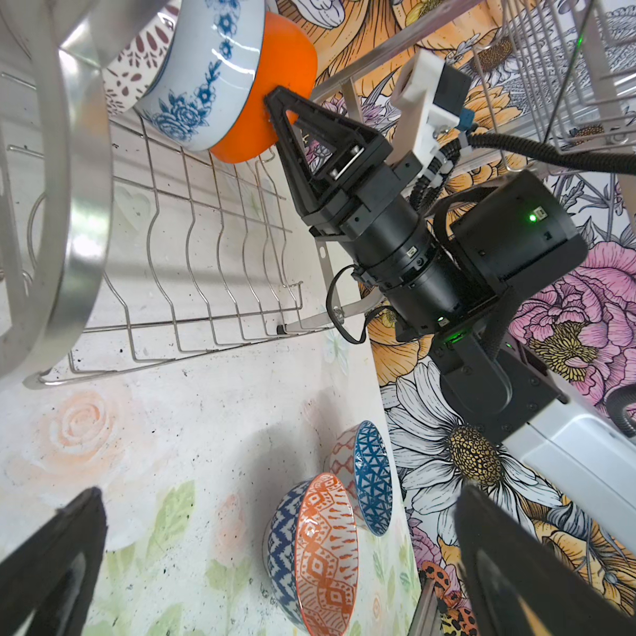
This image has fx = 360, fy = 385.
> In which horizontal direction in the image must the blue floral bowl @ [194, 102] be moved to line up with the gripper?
Right.
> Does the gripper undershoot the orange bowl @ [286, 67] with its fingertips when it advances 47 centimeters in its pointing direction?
No.
